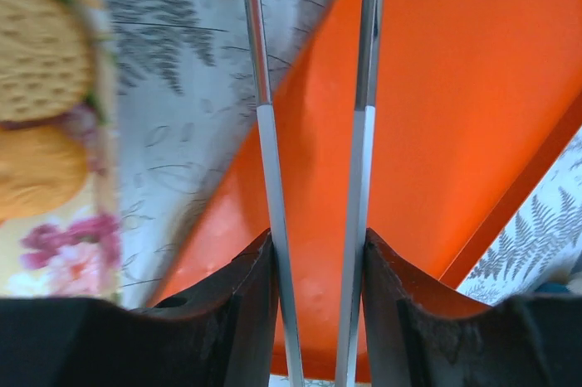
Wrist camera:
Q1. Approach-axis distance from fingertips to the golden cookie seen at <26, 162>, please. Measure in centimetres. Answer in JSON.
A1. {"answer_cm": 1}

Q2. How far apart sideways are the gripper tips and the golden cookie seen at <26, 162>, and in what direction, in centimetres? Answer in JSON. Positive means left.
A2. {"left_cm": 11}

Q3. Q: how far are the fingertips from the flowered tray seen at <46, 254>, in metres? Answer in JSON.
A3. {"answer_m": 0.13}

